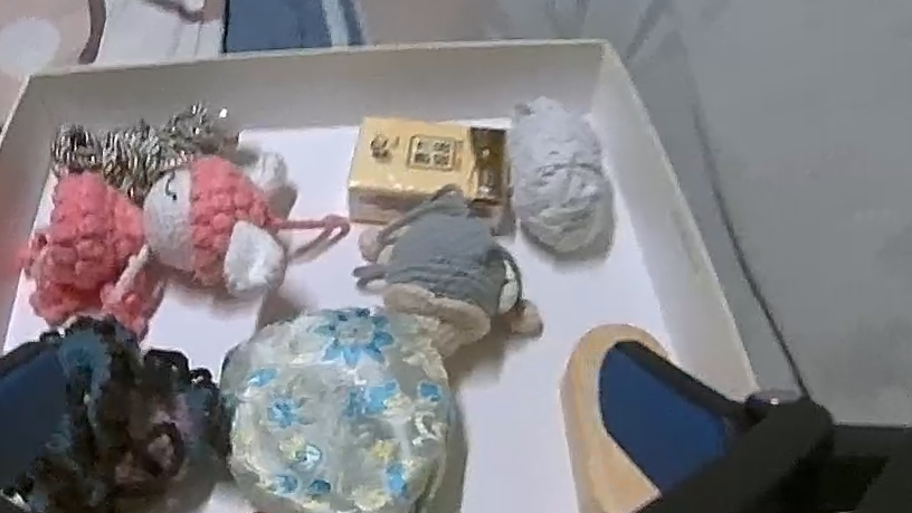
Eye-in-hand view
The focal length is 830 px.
1. Rotate this image 180 degrees: would the white yarn ball then appear higher than the floral brocade pouch?
no
2. If the floral brocade pouch slid steadily rightward across the picture while the white yarn ball stayed put, would their side-to-side gap shrink at first?
yes
3. Turn this photo 90° to the right: does the floral brocade pouch end up below or above the white yarn ball?
above
4. If you swept your eyes up from the bottom edge of the picture, which of the white yarn ball or the grey crochet toy would you come to first?
the grey crochet toy
